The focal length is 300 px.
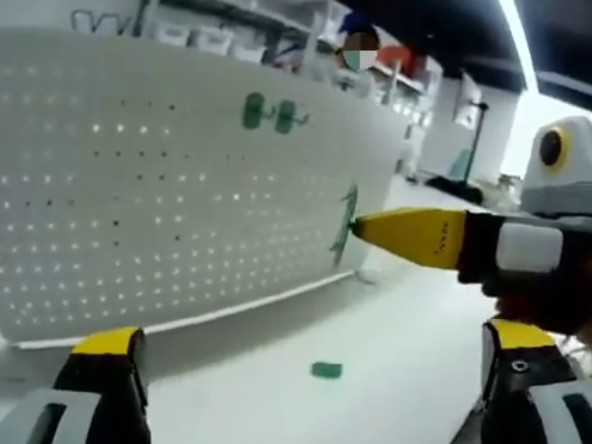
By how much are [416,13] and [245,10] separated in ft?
7.721

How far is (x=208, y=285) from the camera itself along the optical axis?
1.364 ft

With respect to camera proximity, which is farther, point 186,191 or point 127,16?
point 127,16

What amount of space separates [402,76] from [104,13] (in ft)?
12.122

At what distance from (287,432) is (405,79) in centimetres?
426.3

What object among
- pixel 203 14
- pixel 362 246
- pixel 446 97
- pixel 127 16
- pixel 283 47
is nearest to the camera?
pixel 362 246

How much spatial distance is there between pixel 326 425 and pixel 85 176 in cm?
38.8

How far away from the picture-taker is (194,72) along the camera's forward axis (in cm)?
27.1

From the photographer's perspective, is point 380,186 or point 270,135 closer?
point 270,135

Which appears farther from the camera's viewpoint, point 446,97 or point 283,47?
point 446,97

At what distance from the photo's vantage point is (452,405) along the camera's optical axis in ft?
1.123

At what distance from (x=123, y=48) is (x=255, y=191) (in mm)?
246

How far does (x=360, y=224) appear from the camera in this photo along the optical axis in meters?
0.134

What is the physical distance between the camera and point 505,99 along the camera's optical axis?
4034mm

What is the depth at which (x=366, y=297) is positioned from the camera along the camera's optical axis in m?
0.599

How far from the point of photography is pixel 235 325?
0.448 m

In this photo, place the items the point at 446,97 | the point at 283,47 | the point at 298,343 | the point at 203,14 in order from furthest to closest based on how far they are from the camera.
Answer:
the point at 446,97
the point at 283,47
the point at 203,14
the point at 298,343

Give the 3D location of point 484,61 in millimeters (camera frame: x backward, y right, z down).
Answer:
(-3651, 3088, -2565)

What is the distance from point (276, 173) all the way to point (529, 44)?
434.1 centimetres

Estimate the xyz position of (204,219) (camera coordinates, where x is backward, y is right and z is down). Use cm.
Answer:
(-36.4, -11.5, -0.1)

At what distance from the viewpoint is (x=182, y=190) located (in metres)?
0.327

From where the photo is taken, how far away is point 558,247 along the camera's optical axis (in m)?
0.093

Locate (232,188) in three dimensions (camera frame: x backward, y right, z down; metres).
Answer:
(-0.371, -0.080, -0.041)
